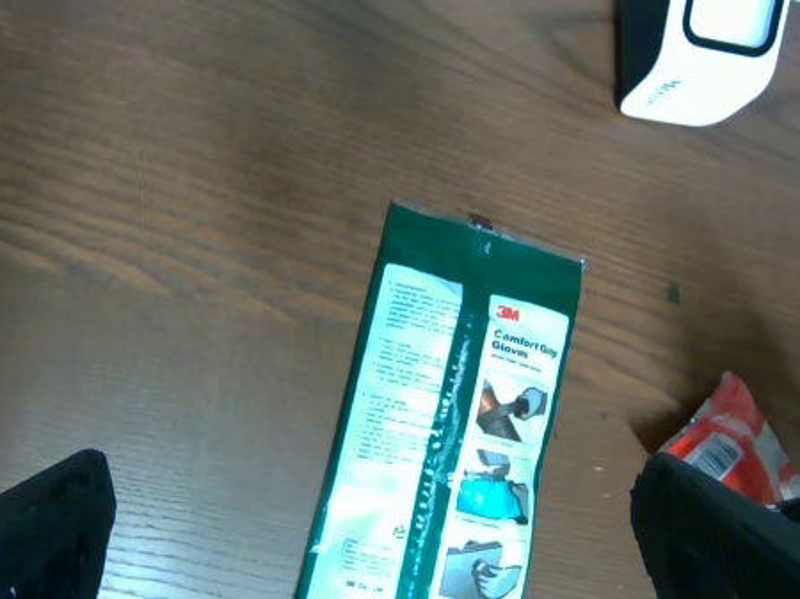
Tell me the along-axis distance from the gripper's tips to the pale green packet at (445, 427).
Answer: 20.6 cm.
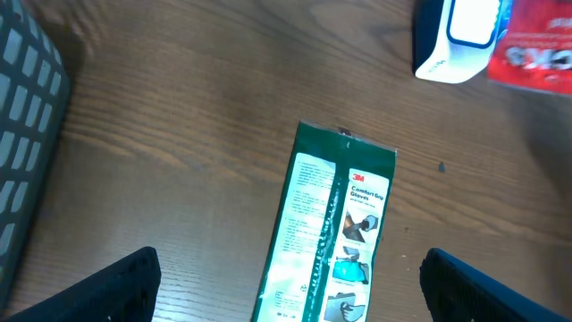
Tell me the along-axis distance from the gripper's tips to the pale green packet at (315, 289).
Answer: 16.7 cm.
